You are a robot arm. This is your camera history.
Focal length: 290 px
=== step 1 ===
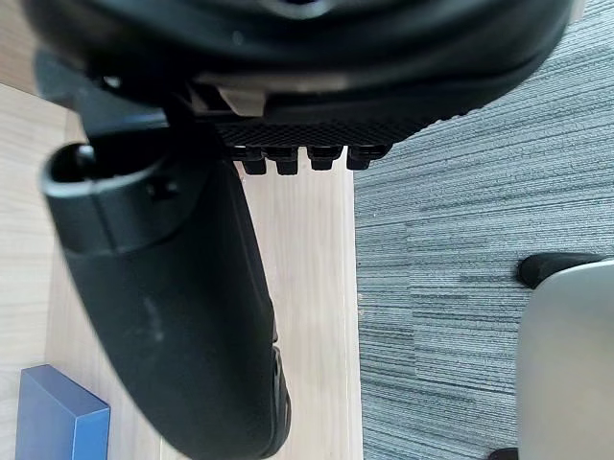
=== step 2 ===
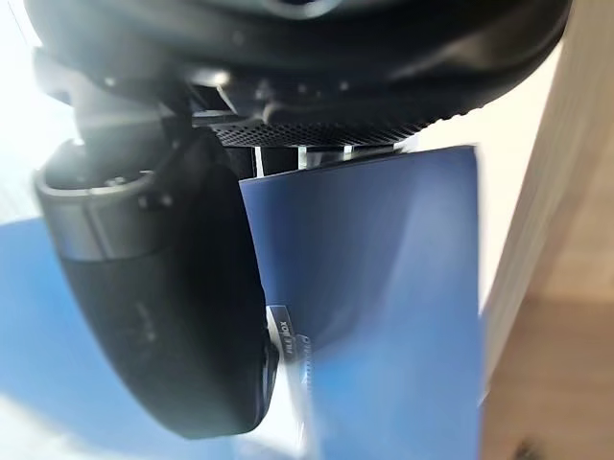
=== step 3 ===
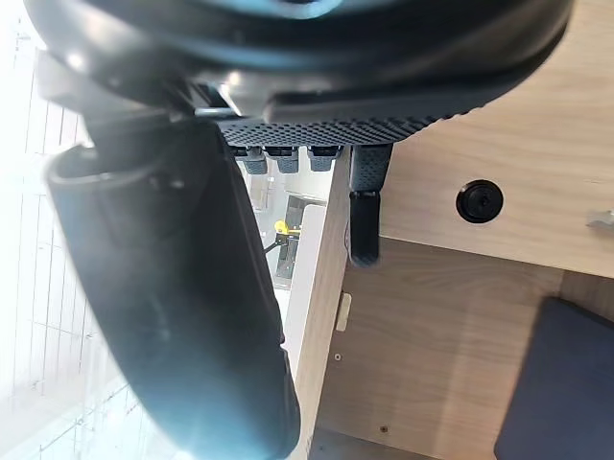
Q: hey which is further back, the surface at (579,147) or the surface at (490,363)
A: the surface at (490,363)
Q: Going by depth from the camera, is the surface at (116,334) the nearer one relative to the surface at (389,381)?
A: yes
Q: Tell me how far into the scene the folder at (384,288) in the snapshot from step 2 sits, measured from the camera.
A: 9.0 centimetres
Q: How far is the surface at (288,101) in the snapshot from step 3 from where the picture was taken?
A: 5.0 centimetres
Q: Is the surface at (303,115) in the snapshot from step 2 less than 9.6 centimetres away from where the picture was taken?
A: yes
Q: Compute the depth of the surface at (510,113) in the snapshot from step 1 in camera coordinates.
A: 56.1 centimetres
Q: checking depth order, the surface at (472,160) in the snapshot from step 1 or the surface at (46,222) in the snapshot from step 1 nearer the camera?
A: the surface at (46,222) in the snapshot from step 1
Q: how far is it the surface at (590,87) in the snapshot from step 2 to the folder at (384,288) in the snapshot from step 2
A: 11.7 centimetres
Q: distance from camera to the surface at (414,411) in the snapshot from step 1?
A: 59.6 centimetres
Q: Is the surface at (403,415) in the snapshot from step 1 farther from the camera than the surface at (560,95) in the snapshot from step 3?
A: yes
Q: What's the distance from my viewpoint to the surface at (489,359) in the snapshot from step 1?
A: 53.6 centimetres
